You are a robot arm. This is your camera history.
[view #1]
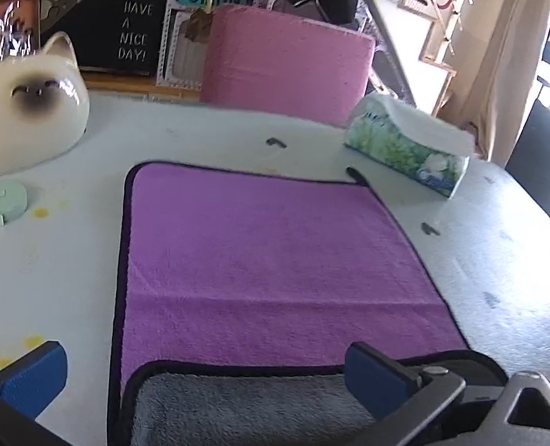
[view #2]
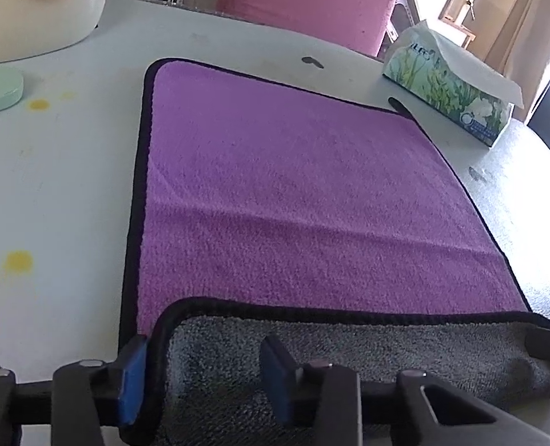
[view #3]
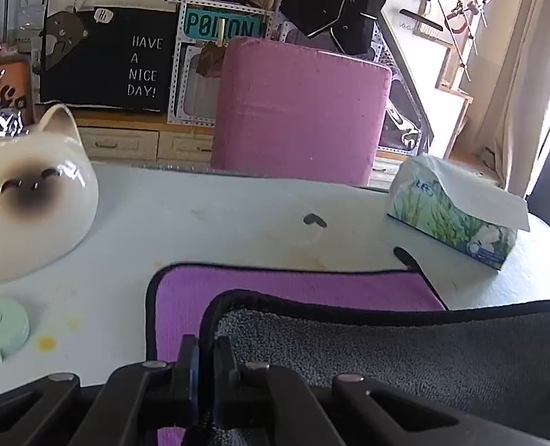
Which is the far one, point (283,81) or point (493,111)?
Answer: point (493,111)
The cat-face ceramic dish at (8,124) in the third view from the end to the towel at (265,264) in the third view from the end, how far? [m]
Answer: 0.261 m
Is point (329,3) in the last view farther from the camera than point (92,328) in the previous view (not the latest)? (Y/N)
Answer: Y
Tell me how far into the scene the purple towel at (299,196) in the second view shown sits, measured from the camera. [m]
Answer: 0.266 m
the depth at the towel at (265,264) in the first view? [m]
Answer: 0.345 m
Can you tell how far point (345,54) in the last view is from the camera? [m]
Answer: 1.792 m
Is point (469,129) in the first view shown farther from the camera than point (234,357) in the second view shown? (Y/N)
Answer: Y
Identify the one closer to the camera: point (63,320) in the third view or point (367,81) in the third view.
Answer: point (63,320) in the third view
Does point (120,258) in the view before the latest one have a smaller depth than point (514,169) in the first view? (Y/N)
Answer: Y
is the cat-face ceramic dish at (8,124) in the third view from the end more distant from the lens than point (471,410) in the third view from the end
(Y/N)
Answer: Y
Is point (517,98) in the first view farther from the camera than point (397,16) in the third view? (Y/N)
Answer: Y
